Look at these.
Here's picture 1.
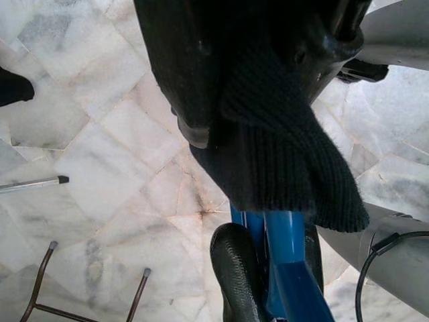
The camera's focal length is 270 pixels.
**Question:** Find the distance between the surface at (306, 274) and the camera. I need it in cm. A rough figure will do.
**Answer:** 7 centimetres or so.

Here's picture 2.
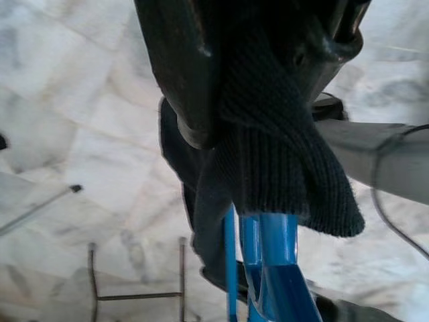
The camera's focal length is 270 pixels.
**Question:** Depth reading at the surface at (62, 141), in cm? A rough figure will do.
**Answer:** That's 91 centimetres.

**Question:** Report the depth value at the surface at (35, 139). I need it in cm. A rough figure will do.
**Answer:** Estimated at 90 centimetres.

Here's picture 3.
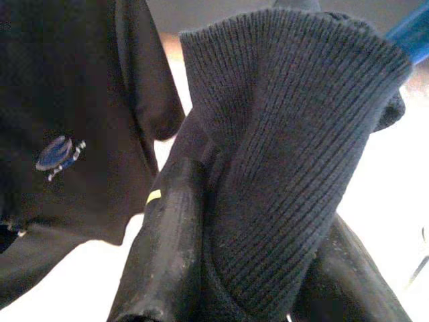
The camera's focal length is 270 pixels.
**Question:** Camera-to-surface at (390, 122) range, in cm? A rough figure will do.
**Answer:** It's roughly 6 centimetres from the lens.

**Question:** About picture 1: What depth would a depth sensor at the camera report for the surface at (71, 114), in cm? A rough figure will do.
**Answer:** Maybe 87 centimetres.

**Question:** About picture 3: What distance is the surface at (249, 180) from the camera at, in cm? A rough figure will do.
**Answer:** Depth: 6 centimetres.

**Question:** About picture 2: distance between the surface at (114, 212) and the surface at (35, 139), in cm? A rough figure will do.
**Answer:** I'd say 38 centimetres.

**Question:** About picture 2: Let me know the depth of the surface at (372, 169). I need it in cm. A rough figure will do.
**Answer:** The camera is 29 centimetres from the surface at (372, 169).

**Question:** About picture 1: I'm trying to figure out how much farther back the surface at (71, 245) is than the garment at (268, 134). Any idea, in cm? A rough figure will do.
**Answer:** Roughly 100 centimetres farther from the camera.

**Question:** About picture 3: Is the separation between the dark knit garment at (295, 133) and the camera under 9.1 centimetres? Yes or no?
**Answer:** Yes

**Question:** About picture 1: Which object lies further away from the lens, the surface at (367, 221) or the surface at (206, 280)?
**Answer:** The surface at (206, 280) is the more distant one.

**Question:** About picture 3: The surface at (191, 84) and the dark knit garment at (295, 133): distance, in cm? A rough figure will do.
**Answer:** 3 centimetres

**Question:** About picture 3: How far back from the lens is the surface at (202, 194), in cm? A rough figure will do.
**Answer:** 7 centimetres or so.

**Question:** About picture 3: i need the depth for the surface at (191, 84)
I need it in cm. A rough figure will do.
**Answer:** The depth is 7 centimetres.

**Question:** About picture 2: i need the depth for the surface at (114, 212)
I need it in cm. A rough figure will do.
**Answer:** The depth is 107 centimetres.

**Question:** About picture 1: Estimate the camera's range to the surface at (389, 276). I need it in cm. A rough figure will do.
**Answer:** Close to 29 centimetres.

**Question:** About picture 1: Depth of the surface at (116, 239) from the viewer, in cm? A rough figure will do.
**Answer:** The surface at (116, 239) sits about 103 centimetres away.

